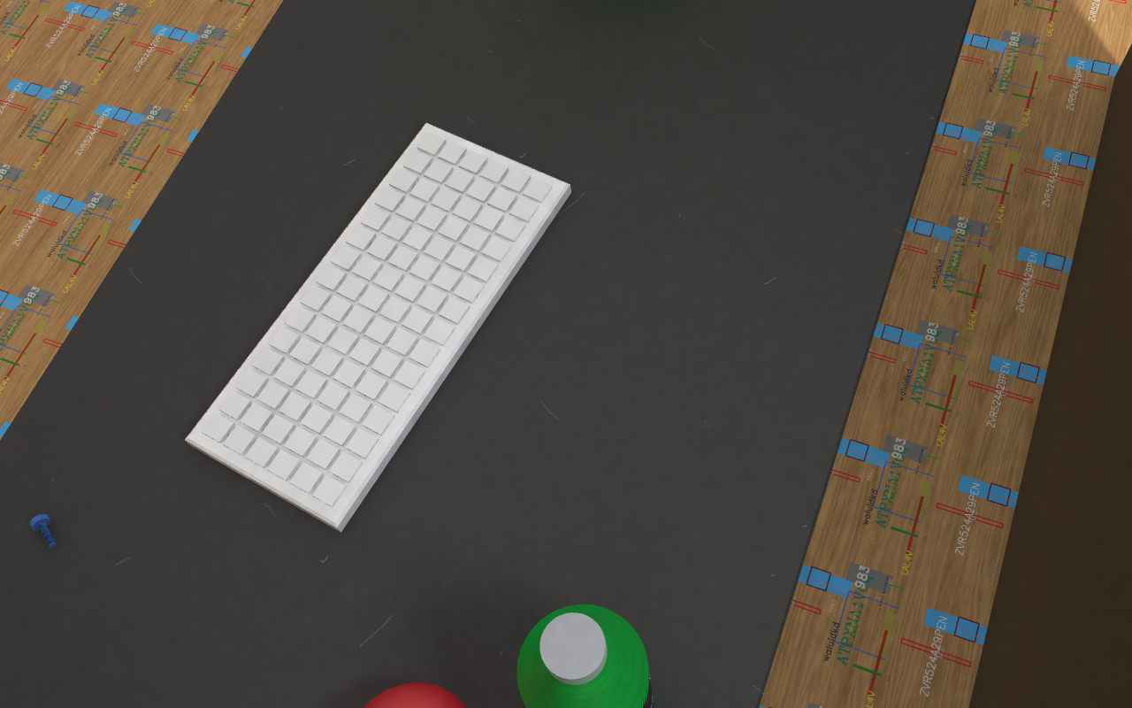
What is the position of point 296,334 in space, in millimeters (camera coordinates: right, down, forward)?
(-189, -14, 788)

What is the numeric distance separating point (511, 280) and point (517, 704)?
0.296 m

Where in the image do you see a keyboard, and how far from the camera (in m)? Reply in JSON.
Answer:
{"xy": [379, 325], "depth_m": 0.785}

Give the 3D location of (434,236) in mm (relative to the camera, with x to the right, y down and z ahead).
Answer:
(-95, -85, 814)

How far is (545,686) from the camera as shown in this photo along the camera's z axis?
53.2 centimetres

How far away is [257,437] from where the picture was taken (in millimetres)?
757

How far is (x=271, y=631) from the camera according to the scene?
0.710 m

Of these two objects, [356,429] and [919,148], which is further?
[919,148]

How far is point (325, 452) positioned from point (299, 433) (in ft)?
0.081

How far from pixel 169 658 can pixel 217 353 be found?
21.6cm

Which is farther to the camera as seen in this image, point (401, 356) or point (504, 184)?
point (504, 184)

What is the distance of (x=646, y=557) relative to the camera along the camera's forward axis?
0.709m

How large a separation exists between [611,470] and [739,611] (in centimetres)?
12.2

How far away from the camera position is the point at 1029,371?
148.6 centimetres

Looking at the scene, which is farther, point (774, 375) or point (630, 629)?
point (774, 375)

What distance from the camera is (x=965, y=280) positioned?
5.103 ft

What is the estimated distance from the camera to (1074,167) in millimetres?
1622

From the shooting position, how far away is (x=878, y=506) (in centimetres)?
142.2
